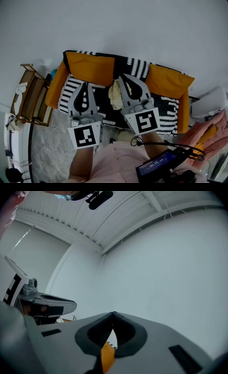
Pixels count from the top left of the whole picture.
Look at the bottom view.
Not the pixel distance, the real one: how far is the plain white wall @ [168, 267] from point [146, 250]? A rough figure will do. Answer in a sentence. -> The distance of the plain white wall @ [168, 267] from point [146, 250] is about 389 mm.
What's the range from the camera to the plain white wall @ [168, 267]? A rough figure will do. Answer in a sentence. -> Along the camera's viewing axis, the plain white wall @ [168, 267] is 414 mm out.
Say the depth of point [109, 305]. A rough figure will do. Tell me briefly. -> Measured from the camera, point [109, 305] is 793 mm away.
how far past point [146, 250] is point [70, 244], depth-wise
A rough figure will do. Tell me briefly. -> Relative to point [146, 250], point [70, 244] is further back by 567 mm.
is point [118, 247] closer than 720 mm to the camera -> No
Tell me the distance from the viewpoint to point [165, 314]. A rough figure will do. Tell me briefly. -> Along the camera's viewing axis, point [165, 314] is 323 mm out.
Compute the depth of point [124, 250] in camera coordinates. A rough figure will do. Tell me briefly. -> In camera coordinates, point [124, 250] has a depth of 1039 mm.
